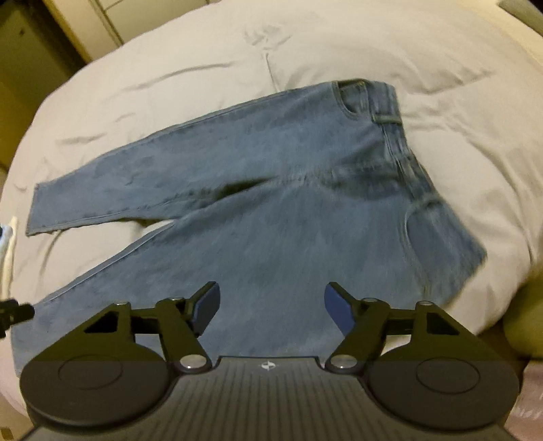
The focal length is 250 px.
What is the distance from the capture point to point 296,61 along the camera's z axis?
0.431 m

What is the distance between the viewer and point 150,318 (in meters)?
0.083

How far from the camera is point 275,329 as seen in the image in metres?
0.272

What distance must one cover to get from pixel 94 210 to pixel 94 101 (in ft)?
1.620

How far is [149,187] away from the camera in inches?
16.25

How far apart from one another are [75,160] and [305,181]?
0.602 meters

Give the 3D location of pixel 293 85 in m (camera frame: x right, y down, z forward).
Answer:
(0.042, -0.278, 0.426)

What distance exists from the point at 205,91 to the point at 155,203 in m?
0.286

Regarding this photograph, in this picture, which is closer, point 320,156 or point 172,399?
point 172,399

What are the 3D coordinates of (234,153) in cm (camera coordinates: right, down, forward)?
(-5.9, -12.6, 39.3)

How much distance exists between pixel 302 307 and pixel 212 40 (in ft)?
2.464

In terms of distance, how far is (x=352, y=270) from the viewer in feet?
0.894

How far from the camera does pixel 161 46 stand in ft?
2.158

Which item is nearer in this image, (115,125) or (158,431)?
(158,431)

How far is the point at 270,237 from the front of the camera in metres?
0.303

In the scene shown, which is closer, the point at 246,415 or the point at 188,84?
the point at 246,415

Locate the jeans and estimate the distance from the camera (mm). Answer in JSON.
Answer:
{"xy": [272, 190], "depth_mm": 316}

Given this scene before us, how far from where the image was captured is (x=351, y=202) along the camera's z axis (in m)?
0.308
